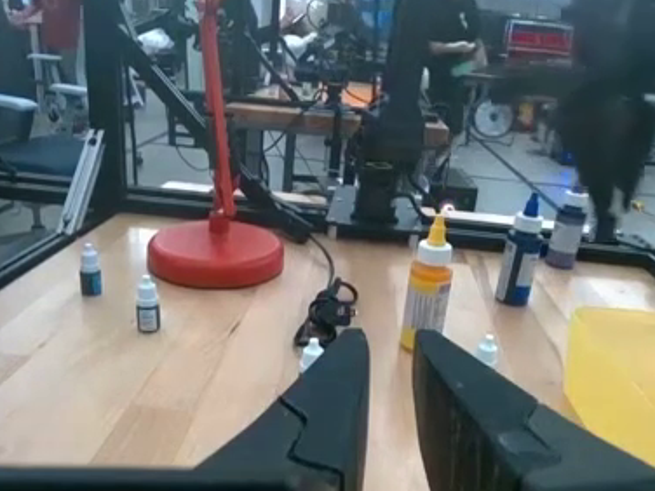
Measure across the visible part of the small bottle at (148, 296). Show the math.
True size ~ 4.9 cm
Endpoints: (148, 275), (148, 331)
Size in the image = 331 - 275 = 56 px
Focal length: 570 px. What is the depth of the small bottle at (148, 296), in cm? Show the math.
Depth = focal length * true size / size in the image = 570 * 4.9 / 56 = 49.9 cm
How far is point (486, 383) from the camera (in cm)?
8.2
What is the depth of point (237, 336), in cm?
50.0
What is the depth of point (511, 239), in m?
0.589
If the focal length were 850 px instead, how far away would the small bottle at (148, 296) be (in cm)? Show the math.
Depth = focal length * true size / size in the image = 850 * 4.9 / 56 = 74.4 cm
